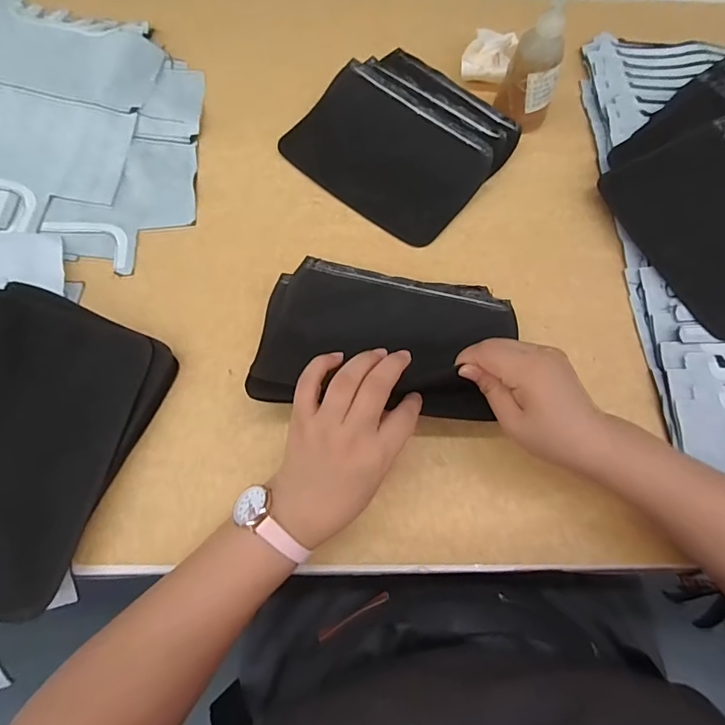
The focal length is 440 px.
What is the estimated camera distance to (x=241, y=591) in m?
0.31

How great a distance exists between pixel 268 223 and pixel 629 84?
0.51 meters

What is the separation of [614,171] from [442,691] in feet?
1.67

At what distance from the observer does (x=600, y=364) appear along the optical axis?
0.42m

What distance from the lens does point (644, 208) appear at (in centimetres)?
44.3

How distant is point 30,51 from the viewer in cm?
51.2

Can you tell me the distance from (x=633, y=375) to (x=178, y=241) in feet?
1.59

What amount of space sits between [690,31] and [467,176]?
48.2 cm

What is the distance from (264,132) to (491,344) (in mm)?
395

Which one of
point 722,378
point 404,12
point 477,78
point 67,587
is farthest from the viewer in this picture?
point 404,12

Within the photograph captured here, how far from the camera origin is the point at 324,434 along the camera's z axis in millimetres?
301

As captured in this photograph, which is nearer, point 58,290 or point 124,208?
point 58,290

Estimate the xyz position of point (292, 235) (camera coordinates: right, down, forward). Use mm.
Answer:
(-75, -139, 480)

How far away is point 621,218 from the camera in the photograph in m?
0.46

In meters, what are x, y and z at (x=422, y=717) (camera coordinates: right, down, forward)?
(0.032, 0.188, 0.243)

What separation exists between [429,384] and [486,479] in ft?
0.31

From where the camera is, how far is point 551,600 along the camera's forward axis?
457mm

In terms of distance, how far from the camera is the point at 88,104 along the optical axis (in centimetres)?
50.1

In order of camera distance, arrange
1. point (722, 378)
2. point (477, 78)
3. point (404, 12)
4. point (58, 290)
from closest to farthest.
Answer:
1. point (722, 378)
2. point (58, 290)
3. point (477, 78)
4. point (404, 12)

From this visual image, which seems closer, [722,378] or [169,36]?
[722,378]

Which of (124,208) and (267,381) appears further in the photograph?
(124,208)

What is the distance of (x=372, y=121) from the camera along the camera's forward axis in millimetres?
502

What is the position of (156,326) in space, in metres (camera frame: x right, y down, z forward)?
(-0.195, -0.035, 0.432)
